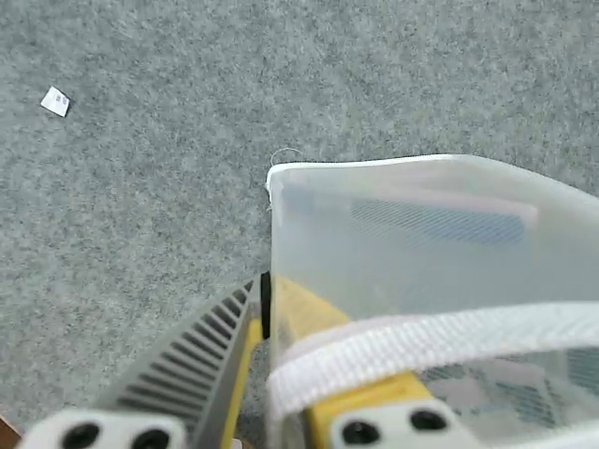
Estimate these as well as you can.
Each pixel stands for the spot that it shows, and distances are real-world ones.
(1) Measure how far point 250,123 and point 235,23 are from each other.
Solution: About 5.4 cm, straight-line.
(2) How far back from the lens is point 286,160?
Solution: Close to 25.2 cm.
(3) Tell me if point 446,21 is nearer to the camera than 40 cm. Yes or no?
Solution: yes
